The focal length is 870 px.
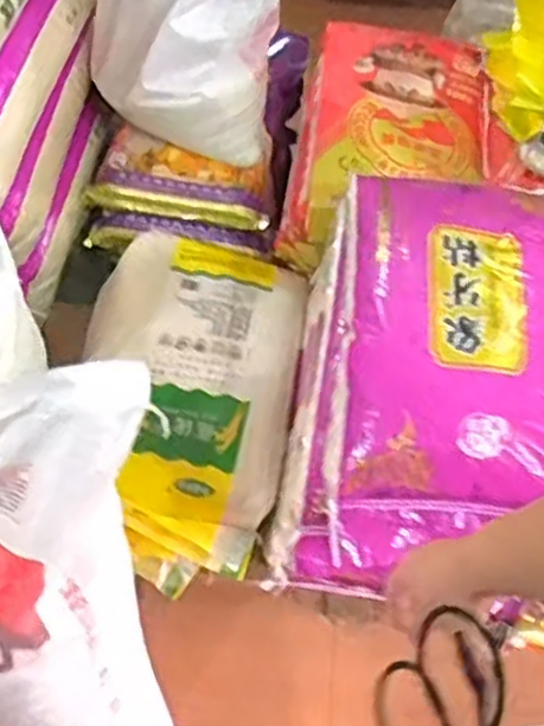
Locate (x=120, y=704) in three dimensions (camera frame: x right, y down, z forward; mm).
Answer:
(-183, 412, 1094)

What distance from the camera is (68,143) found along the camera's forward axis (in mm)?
1298

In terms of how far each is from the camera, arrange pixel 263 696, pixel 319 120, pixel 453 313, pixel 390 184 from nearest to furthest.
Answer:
pixel 453 313, pixel 390 184, pixel 263 696, pixel 319 120

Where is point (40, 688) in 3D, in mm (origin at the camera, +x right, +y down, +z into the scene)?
(-246, 347, 966)

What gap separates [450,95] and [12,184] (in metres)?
0.685

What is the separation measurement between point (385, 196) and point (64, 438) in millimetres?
492

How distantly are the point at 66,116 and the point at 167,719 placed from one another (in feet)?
2.823

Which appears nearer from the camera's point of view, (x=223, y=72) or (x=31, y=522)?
(x=31, y=522)

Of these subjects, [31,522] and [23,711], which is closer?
[31,522]

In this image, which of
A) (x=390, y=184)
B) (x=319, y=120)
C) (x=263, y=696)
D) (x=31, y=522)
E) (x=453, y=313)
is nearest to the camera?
(x=31, y=522)

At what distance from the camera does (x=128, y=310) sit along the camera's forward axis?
4.034 ft

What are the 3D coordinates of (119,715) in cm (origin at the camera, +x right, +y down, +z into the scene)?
(-18.7, 43.2, 110.9)

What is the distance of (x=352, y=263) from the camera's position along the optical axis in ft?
3.318

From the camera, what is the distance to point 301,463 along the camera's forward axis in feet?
3.275

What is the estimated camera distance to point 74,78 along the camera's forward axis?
51.36 inches

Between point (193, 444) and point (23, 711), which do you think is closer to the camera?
point (23, 711)

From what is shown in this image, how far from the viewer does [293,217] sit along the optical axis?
51.21 inches

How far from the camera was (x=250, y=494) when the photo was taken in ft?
3.684

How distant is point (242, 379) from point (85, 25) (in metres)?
0.581

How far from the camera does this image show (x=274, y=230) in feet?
4.565

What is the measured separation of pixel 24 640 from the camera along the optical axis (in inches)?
34.67

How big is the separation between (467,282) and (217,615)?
600 mm

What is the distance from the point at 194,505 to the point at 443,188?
1.617ft
